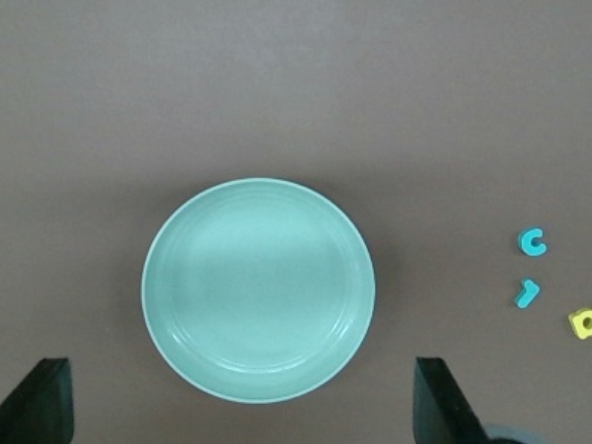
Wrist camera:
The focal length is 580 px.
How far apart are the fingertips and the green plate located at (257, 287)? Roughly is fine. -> 0.35 meters.
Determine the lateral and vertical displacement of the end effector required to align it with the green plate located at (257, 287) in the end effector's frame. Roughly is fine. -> 0.01 meters left / 0.09 meters down.
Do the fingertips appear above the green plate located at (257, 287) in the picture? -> No.
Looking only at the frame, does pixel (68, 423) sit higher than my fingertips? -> No.
